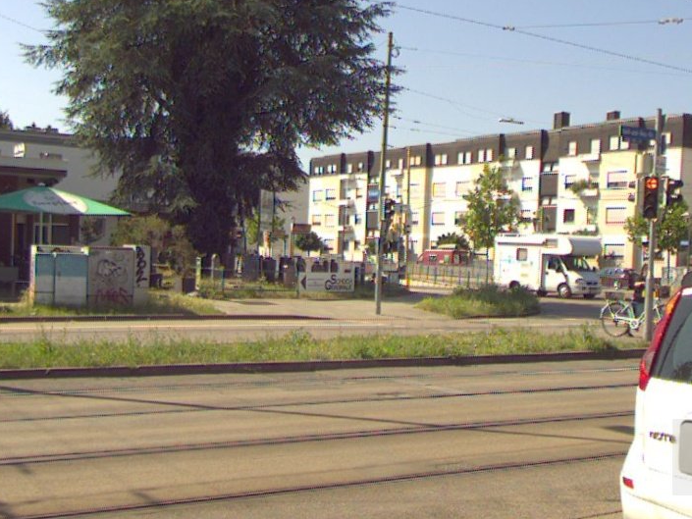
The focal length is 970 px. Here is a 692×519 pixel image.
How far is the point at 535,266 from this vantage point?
156 feet

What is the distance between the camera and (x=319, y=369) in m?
12.3

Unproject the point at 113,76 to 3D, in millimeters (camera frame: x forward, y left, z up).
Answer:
(34651, 8500, 6393)

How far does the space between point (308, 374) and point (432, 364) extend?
2.29 m

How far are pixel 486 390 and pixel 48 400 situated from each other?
481cm

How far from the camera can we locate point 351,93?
122ft

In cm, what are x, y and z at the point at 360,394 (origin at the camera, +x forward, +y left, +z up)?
(1008, -14, -136)

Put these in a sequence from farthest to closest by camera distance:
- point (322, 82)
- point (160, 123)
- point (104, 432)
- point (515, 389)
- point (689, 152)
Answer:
point (689, 152), point (160, 123), point (322, 82), point (515, 389), point (104, 432)

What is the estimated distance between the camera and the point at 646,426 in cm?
474

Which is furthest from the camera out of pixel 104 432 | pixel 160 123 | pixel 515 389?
pixel 160 123

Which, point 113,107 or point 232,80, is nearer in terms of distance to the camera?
point 113,107

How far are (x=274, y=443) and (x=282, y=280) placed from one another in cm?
2449

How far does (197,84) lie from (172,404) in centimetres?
2802

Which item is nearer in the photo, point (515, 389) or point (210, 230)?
point (515, 389)

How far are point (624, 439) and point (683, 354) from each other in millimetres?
493

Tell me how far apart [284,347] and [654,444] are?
8.54 metres

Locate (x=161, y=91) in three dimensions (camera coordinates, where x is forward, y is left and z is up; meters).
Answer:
(35.95, 6.99, 6.06)

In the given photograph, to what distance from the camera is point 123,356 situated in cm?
1120

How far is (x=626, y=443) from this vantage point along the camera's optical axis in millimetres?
4778

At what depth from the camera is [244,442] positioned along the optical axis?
7492 mm

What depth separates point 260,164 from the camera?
39850mm

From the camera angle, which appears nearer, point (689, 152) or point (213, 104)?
point (213, 104)

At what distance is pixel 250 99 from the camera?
37023mm
